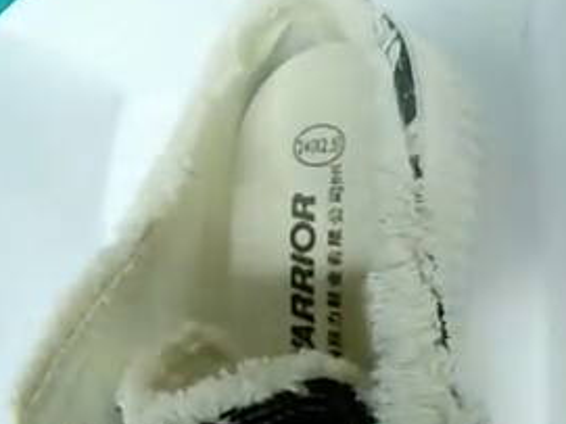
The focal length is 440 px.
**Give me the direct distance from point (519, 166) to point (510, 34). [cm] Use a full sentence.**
The estimated distance from point (510, 34) to point (519, 166) is 7.8 centimetres.

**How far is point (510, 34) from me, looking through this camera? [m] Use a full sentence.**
The distance from the camera to point (510, 34) is 0.206 metres.

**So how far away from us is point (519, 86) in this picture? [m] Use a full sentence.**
The camera is separated from point (519, 86) by 0.204 metres.

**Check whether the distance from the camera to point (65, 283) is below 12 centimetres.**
No.

